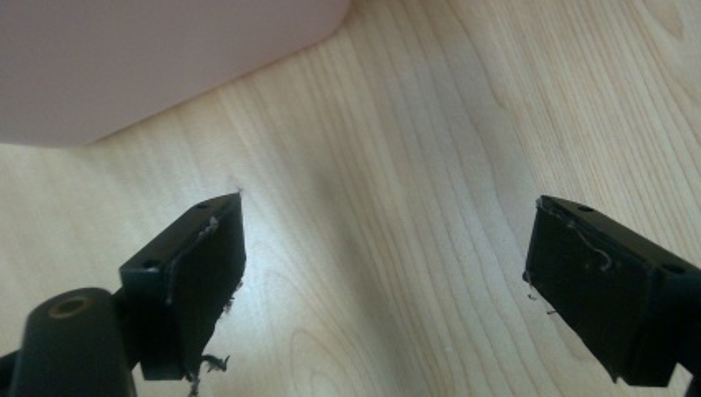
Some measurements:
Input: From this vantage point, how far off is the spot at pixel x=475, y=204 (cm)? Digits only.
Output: 16
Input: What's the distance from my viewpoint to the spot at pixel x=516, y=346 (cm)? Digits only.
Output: 17
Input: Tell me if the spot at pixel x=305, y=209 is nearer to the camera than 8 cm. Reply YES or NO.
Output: NO.
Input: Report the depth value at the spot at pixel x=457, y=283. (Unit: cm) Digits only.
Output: 16
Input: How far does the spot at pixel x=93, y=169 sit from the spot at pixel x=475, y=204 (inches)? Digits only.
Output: 7
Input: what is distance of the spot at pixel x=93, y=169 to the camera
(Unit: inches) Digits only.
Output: 6
